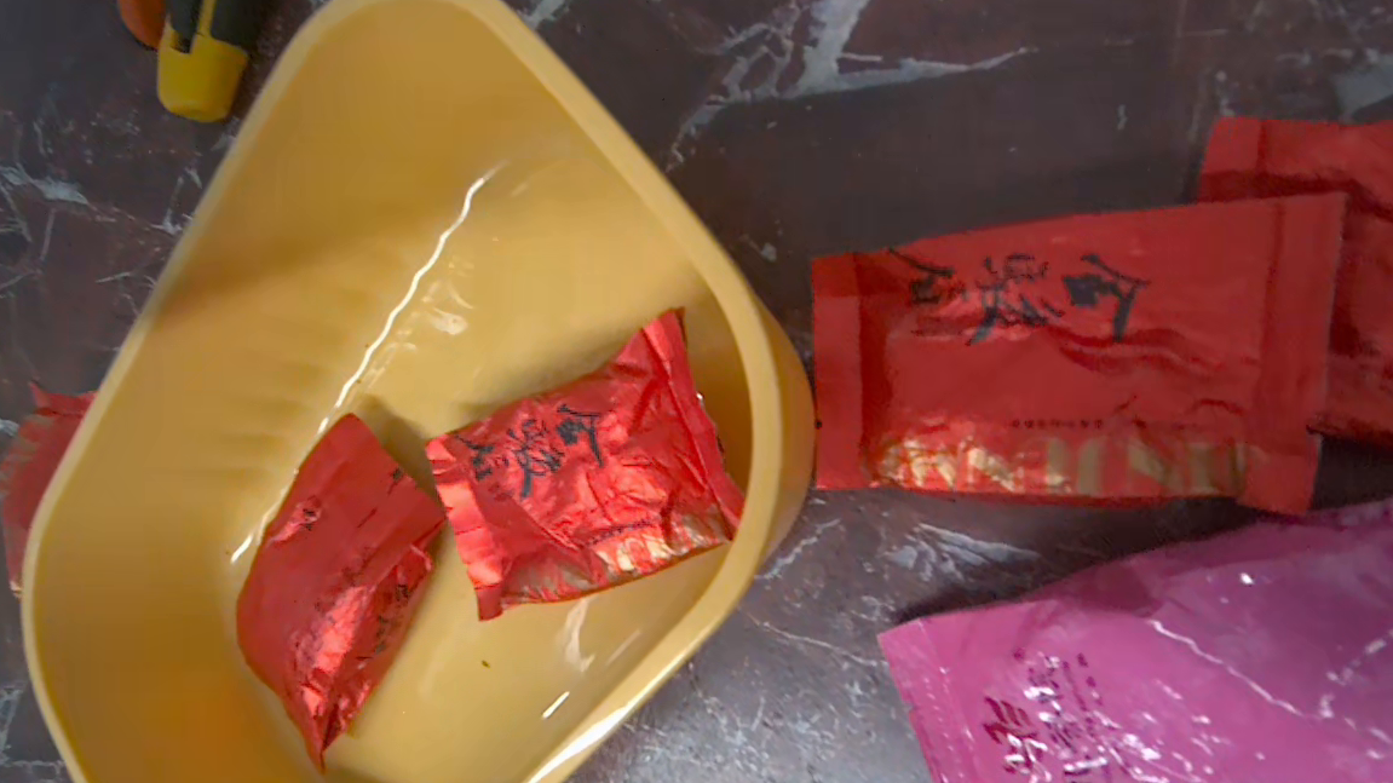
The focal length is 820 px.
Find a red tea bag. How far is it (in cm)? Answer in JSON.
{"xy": [583, 484], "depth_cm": 20.7}
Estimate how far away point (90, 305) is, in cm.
34.1
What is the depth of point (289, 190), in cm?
21.0
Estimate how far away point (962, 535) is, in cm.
20.3
